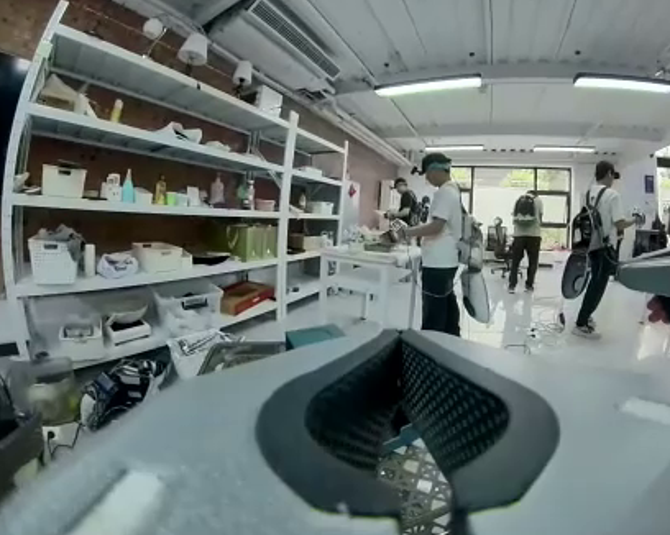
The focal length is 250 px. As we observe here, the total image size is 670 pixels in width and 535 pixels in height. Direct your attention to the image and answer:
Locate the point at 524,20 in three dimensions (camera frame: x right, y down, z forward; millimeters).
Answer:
(1484, -1995, 997)

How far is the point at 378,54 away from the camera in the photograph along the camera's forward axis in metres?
2.042

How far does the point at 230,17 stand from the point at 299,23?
640 mm

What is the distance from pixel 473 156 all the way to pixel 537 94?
2547 mm

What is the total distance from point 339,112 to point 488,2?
2.270 m

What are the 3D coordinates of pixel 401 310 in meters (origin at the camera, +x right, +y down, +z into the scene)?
(0.714, 0.497, 2.704)

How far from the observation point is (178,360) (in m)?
1.382

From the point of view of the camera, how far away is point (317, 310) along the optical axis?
2699 mm

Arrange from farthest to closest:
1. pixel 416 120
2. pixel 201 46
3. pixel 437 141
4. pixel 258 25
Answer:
pixel 437 141
pixel 416 120
pixel 258 25
pixel 201 46

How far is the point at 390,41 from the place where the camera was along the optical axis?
1.773m

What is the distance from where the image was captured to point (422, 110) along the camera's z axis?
3283mm

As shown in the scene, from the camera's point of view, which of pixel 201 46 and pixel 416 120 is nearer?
pixel 201 46

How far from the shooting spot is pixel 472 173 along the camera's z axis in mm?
4673

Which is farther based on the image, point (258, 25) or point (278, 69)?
point (278, 69)

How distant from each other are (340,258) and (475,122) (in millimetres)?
3711

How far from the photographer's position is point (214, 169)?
7.128 feet

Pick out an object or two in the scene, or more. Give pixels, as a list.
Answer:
- table (426, 491)

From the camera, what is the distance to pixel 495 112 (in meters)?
2.807
